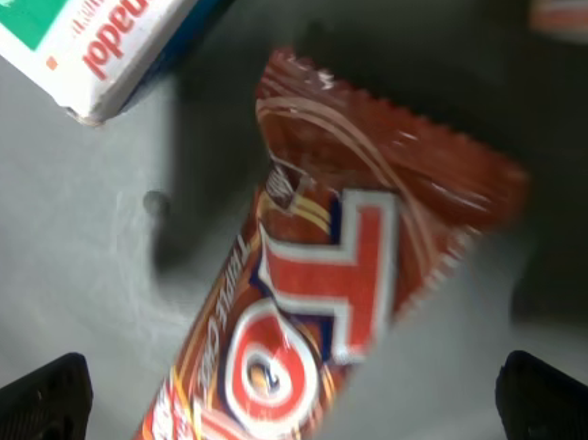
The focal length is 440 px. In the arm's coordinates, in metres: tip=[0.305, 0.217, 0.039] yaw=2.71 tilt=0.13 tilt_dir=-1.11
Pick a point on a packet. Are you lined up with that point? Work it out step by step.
Packet: pixel (386, 190)
Going straight down, the gripper lands at: (288, 375)
Gap right in the image ≈ 0.017 m
Gap up in the image ≈ 0.043 m
Image right, in the arm's axes = (cos(yaw), sin(yaw)) = (cos(2.71), sin(2.71)) = (-0.908, 0.418)
Image up, in the arm's axes = (-sin(yaw), cos(yaw)) = (-0.418, -0.908)
Move = gap right × image right + gap up × image up = 0.017 × (-0.908, 0.418) + 0.043 × (-0.418, -0.908) = (-0.033, -0.032) m
Target = tip + move = (0.305, 0.217) + (-0.033, -0.032) = (0.272, 0.185) m
Length of the move = √((-0.033)² + (-0.032)²) = 0.046 m
Lined up (within 0.02 m)? 0.046 ≥ 0.02, so no
